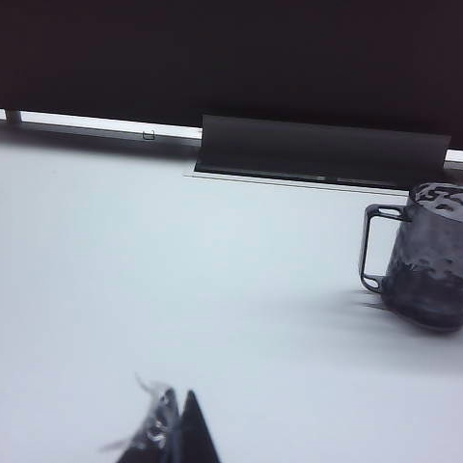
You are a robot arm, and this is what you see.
The sideways correction needed to align the end effector with the cup is 0.17 metres to the right.
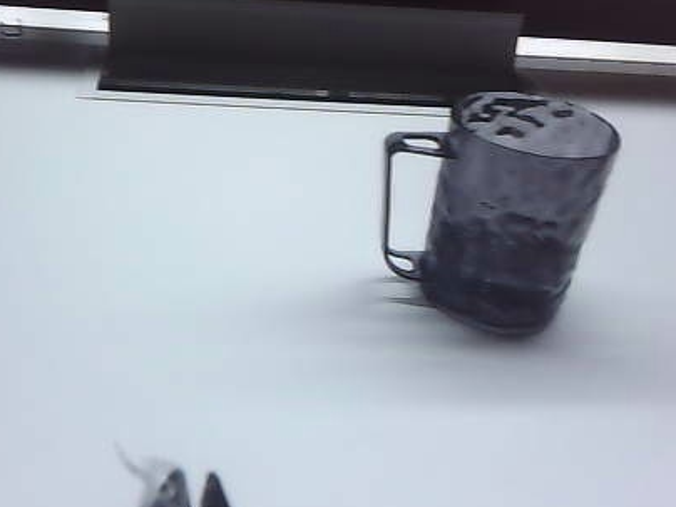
The sideways correction needed to align the end effector with the cup is 0.12 metres to the right.
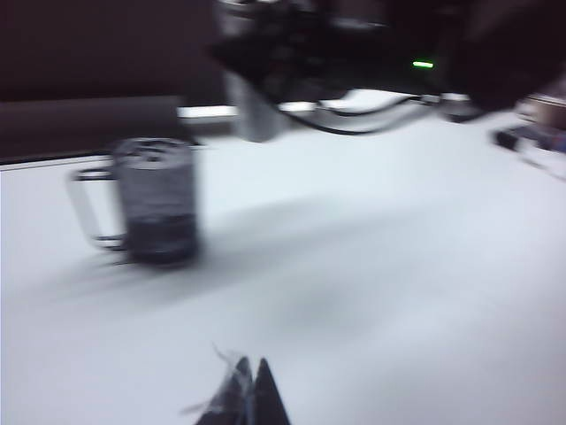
The sideways correction needed to align the end effector with the cup at pixel [157, 199] is 0.10 metres to the left.
